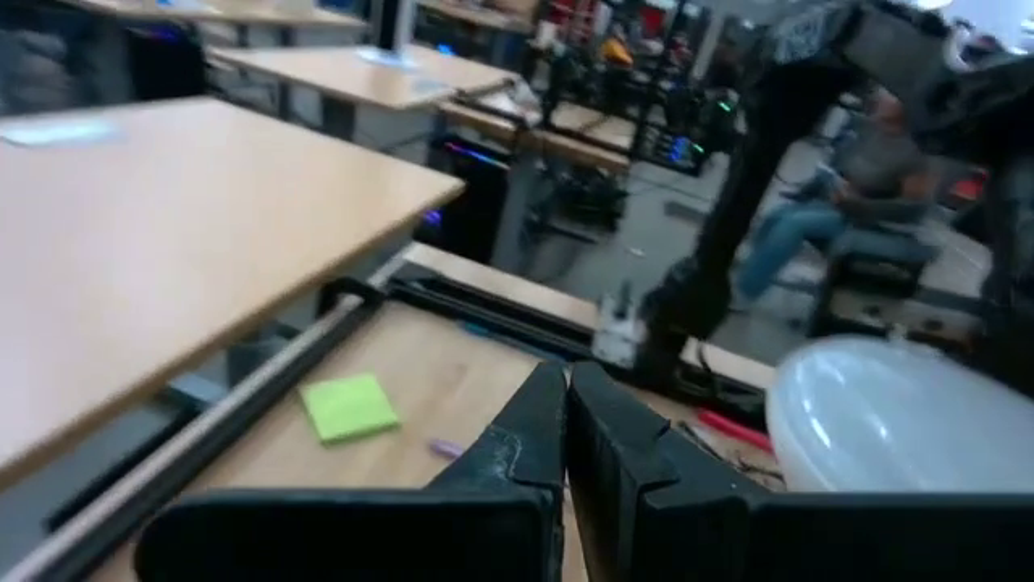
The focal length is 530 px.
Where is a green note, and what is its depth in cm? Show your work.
Location: (349, 409)
Endpoints: (310, 416), (387, 397)
Span in the image = √((387 − 310)² + (416 − 397)²) = 79 px
Actual span ≈ 7.5 cm
Depth = focal length × actual span ÷ span in the image = 530 × 7.5 ÷ 79 = 50.3 cm
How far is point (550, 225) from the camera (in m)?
3.129
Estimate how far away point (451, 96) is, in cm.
214.8
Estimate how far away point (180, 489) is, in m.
0.402
